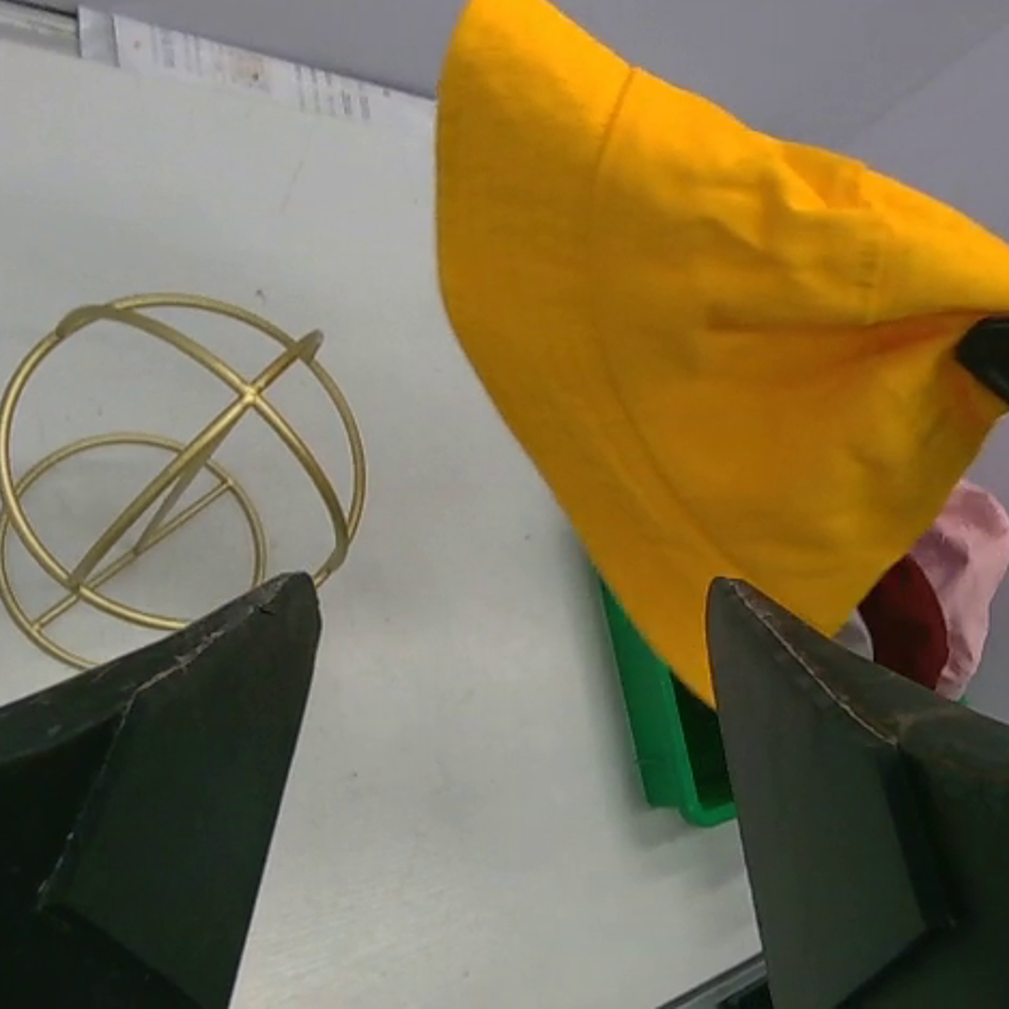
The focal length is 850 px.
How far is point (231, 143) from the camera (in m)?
0.61
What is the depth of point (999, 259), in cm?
23.9
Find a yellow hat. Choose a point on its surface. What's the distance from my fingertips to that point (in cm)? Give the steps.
Where the fingertips would meet: pixel (508, 596), depth ≈ 14.9 cm
Yellow hat: pixel (711, 315), depth ≈ 25.1 cm
Forward = object depth − fingertip depth = 25.1 − 14.9 = 10.2 cm
Right of the fingertips ≈ 5.7 cm
Down from the fingertips ≈ -7.2 cm
Distance = √(forward² + right² + down²) = √(10.2² + 5.7² + (-7.2)²) = 13.7 cm
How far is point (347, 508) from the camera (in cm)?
57.3
